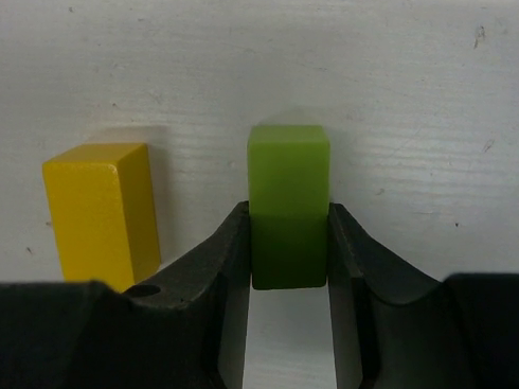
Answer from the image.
Query: To switch this shot from landscape to portrait, suppose you rotate it a quarter turn to the right, clockwise. Would the green block at (x=289, y=157) then sit above or below the short yellow block at (x=99, y=183)? Return JSON.
Result: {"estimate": "below"}
Query: After rotating the image 180 degrees, is the green block at (x=289, y=157) on the right or left of the short yellow block at (x=99, y=183)? Return JSON.
Result: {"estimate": "left"}
